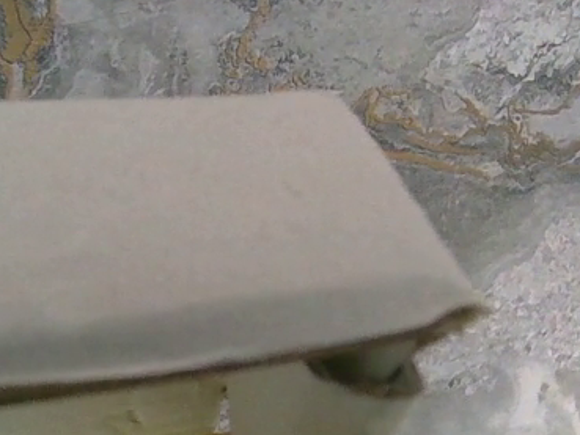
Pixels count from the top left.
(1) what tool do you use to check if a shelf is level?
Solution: a spirit level
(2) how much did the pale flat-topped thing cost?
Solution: i can't tell its price from a photo.
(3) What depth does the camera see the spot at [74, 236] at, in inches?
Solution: 1.8in
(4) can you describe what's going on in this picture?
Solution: a pale, flat-topped object with a folded-looking front edge fills much of the left and middle of the view. behind it is a surface with a marbled stone pattern. the image is a bit blurry and i can't be sure what the pale object is.
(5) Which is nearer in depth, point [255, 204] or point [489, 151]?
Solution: Point [255, 204]
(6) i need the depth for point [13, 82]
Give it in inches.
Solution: 4.7in
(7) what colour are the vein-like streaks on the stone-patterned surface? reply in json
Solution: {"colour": "golden brown"}
